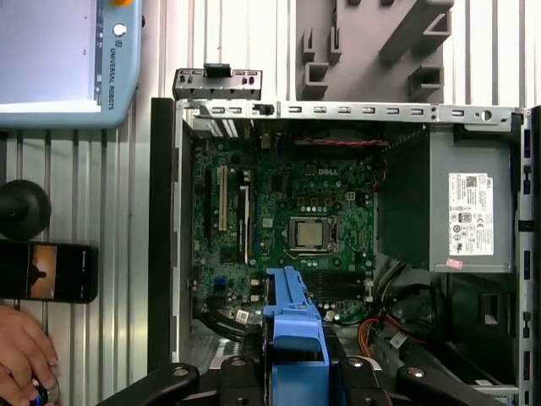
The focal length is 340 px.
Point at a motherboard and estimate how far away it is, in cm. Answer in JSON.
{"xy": [271, 209], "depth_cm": 45.0}
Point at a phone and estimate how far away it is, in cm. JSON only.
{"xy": [38, 271], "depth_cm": 44.9}
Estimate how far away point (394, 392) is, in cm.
10.5
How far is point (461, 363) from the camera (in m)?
0.366
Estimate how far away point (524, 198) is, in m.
0.304
